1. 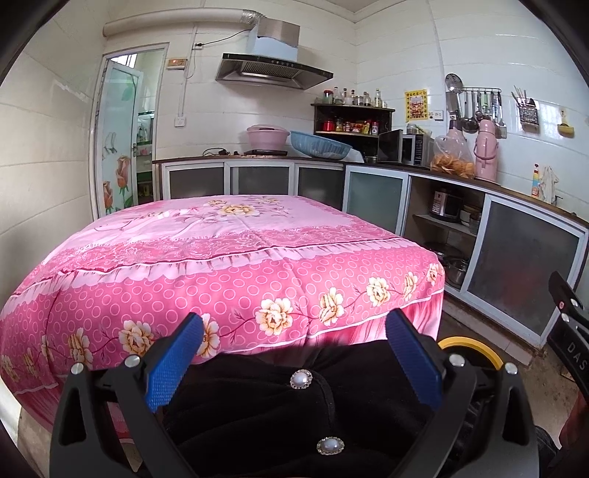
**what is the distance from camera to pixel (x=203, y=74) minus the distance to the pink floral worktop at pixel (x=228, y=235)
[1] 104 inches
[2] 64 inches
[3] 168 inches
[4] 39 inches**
4

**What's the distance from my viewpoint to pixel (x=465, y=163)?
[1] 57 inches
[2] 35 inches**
2

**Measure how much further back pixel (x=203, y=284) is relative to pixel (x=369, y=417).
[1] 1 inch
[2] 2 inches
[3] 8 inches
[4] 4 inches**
4

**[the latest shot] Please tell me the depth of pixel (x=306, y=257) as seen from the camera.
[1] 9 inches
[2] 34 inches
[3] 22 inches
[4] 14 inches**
4

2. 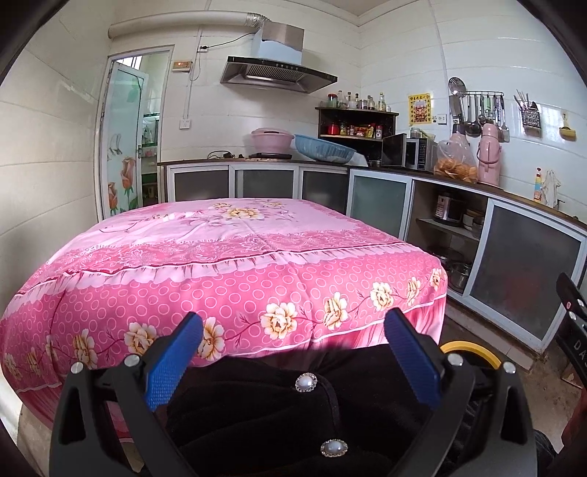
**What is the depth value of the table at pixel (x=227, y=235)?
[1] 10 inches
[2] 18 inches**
2

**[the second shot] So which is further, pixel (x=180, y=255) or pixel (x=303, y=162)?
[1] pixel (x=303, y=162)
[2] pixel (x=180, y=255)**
1

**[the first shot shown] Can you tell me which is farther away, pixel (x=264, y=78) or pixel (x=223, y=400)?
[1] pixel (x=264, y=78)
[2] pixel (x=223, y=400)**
1

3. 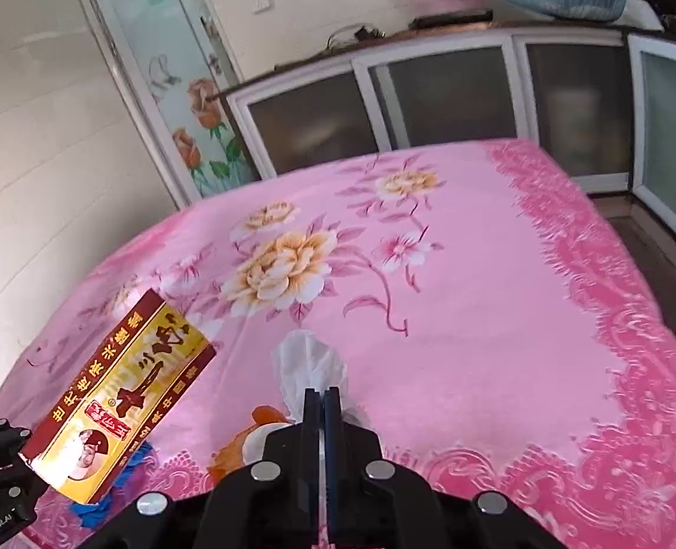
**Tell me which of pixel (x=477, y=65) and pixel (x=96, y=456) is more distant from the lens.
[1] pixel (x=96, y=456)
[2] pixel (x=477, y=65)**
2

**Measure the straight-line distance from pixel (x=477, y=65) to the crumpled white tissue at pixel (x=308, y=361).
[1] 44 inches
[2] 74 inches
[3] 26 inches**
1

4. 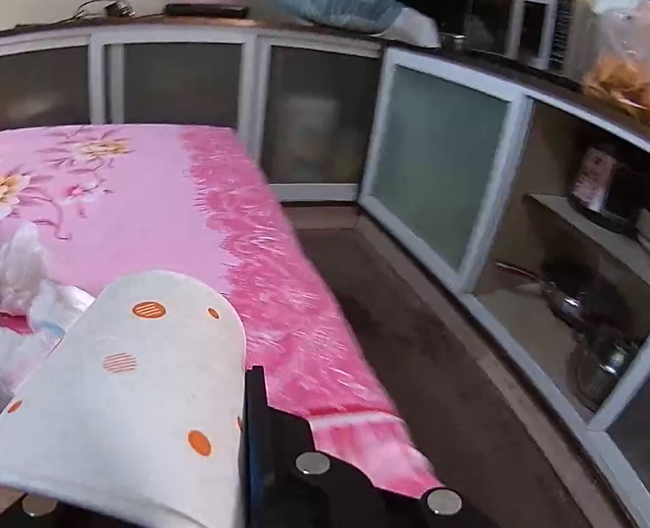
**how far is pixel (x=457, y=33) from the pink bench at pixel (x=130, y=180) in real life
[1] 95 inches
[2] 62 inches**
2

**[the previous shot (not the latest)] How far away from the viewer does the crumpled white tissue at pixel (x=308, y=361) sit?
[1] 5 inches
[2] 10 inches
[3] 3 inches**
1

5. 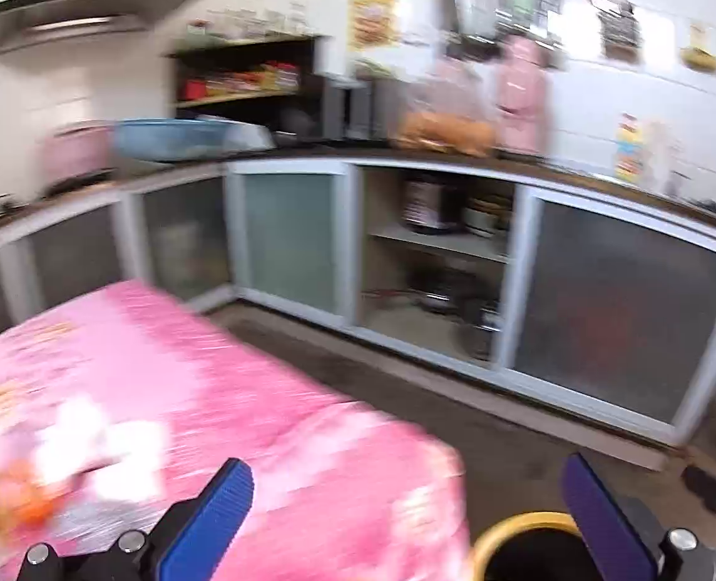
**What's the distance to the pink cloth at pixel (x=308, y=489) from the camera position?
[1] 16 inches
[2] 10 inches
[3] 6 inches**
2

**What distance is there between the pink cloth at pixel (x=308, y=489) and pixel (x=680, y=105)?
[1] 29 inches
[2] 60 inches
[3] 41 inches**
2

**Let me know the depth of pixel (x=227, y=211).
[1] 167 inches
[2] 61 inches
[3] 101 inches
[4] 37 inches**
2

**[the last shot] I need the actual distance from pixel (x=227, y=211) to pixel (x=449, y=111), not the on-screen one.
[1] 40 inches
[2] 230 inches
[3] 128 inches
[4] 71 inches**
1

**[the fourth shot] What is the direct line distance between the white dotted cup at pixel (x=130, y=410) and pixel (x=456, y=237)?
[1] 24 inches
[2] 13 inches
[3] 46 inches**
3

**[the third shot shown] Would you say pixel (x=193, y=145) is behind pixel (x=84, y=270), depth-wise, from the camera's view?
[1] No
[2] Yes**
2

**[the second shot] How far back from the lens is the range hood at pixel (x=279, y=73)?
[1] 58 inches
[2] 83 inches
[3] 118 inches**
1

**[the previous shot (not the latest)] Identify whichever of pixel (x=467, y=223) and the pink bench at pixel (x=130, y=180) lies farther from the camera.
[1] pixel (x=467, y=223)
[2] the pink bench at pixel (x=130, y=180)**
1

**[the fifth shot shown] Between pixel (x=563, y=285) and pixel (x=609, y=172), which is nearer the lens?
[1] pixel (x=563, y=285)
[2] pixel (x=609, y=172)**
1

